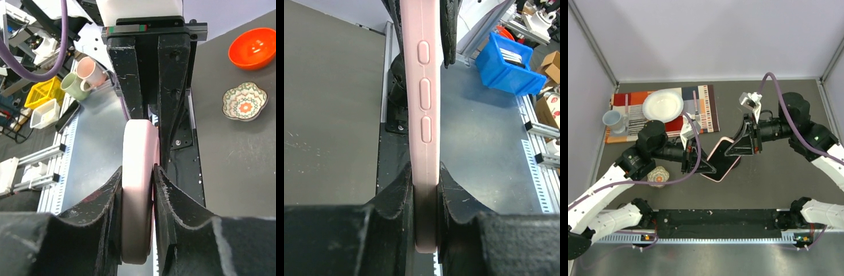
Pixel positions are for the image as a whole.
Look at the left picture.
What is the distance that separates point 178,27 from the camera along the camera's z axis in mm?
156

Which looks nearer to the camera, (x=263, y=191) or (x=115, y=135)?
(x=263, y=191)

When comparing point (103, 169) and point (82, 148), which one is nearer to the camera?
point (103, 169)

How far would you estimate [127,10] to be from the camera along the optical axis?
15.8cm

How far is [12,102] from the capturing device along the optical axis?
3.277 meters

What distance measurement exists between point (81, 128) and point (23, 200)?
347mm

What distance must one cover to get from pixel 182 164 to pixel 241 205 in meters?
0.164

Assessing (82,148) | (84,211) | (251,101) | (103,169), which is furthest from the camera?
(82,148)

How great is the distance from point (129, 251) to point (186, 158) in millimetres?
465

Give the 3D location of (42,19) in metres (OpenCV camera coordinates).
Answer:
(-0.183, -0.229, 0.438)

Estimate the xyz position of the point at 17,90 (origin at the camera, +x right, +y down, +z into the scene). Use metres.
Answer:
(-1.800, -0.709, 3.419)

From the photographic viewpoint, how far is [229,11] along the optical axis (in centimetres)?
65.2

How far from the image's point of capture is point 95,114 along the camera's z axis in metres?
0.854

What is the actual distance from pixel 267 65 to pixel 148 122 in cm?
55.5

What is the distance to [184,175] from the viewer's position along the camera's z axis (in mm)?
535

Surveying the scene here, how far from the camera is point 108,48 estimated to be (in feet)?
0.526

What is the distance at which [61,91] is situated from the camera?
2.741m
